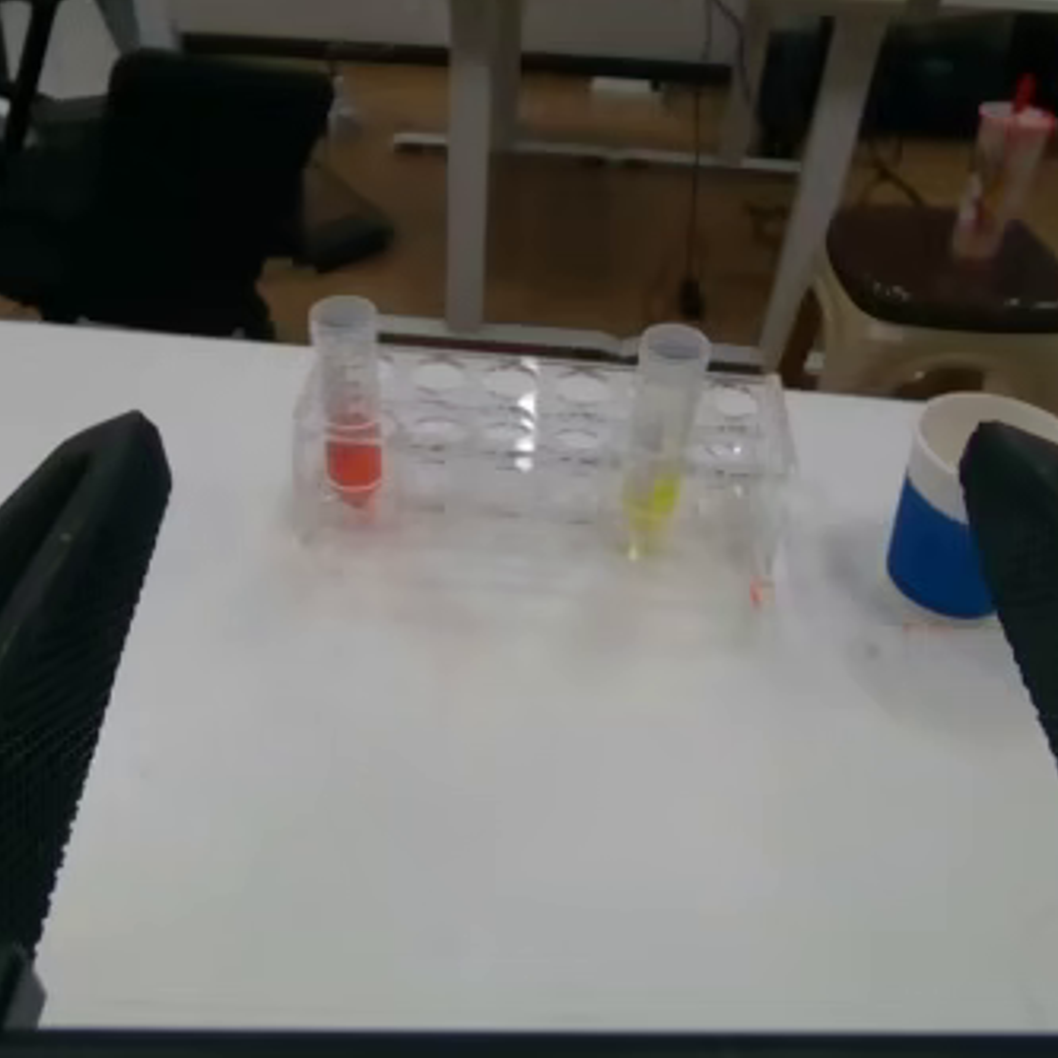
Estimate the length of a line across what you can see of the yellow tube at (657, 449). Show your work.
Physical span ≈ 12.0 cm
Edges: (640, 558), (679, 323)
Span in the image = √((679 − 640)² + (558 − 323)²) = 238 px
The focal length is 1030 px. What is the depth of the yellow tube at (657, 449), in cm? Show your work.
Depth = focal length × physical span ÷ span in the image = 1030 × 12.0 ÷ 238 = 51.9 cm
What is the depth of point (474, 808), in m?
0.416
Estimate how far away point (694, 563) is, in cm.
52.4
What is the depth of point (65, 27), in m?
2.030
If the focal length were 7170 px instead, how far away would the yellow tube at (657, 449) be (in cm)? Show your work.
Depth = focal length × physical span ÷ span in the image = 7170 × 12.0 ÷ 238 = 361.5 cm
